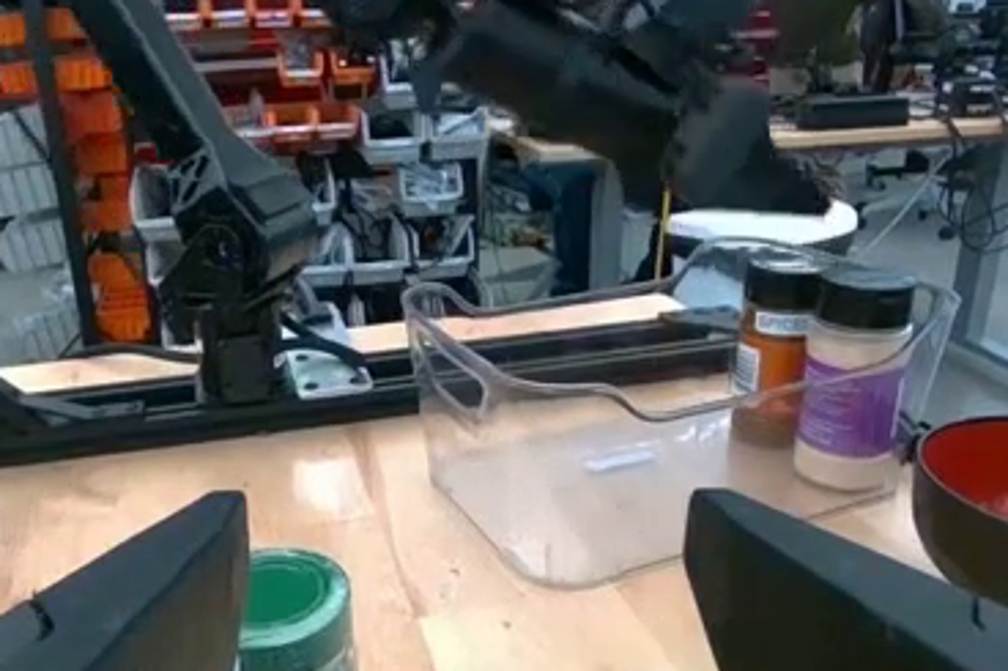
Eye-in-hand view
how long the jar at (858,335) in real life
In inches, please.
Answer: roughly 4.5 in
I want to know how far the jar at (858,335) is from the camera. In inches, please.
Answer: roughly 17.1 in
